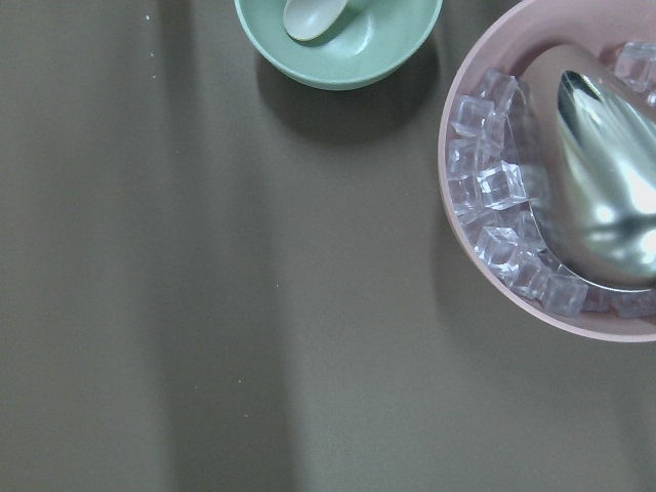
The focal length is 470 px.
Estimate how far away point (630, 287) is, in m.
0.26
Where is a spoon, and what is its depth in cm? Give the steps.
Position in the image: (309, 19)
Opposite edges: (283, 20), (334, 20)
Size in the image = 334 - 283 = 51 px
Actual size ~ 3.8 cm
Distance = focal length * actual size / size in the image = 470 * 3.8 / 51 = 35.0 cm
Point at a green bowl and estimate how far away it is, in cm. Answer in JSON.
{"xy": [374, 35], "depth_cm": 35.2}
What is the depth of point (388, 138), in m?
0.35
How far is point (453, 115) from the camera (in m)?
0.28
